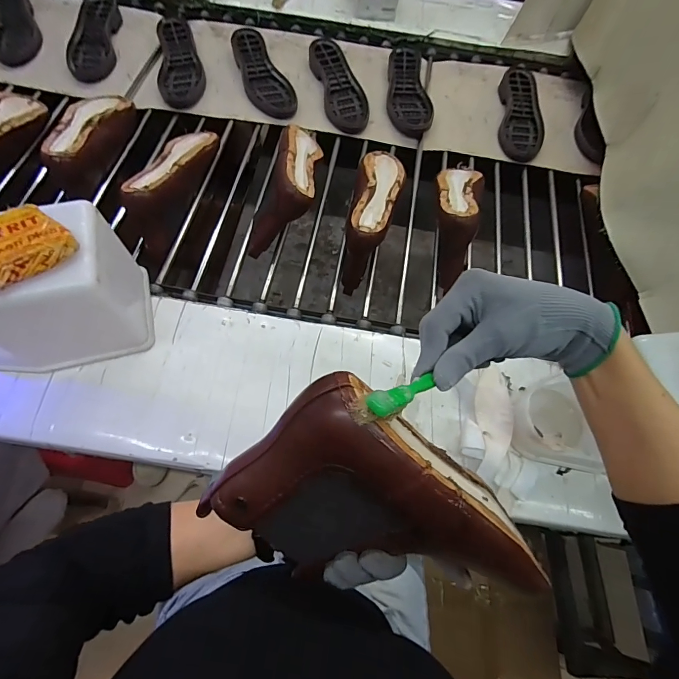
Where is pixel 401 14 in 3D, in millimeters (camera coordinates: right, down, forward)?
(165, -863, 1001)

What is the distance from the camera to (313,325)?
58.2 centimetres

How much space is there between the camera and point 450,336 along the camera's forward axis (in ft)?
0.917

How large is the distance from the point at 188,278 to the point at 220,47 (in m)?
0.654

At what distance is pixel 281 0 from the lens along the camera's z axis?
3.167 ft

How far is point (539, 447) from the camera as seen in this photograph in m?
0.485

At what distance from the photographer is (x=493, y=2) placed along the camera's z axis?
3.374ft

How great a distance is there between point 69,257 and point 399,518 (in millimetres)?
417

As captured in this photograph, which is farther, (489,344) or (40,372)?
(40,372)

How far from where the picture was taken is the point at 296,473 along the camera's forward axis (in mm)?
247

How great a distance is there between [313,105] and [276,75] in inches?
4.26

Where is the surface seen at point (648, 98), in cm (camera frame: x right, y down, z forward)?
(54.5, -42.5, 66.4)

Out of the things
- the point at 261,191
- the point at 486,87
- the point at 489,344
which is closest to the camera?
the point at 489,344

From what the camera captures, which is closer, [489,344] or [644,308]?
[489,344]

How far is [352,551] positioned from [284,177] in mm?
537

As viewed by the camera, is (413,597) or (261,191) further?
(261,191)

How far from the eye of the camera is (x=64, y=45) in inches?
34.49

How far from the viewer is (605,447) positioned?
0.902ft

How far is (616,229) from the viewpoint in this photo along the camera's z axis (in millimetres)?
641

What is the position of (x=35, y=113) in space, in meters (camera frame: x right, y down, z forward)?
(-0.584, -0.435, 0.724)

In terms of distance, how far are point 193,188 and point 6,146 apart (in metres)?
0.338

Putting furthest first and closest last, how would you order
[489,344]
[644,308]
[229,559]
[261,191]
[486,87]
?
[486,87] → [261,191] → [644,308] → [229,559] → [489,344]

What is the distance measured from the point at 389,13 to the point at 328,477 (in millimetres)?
1166
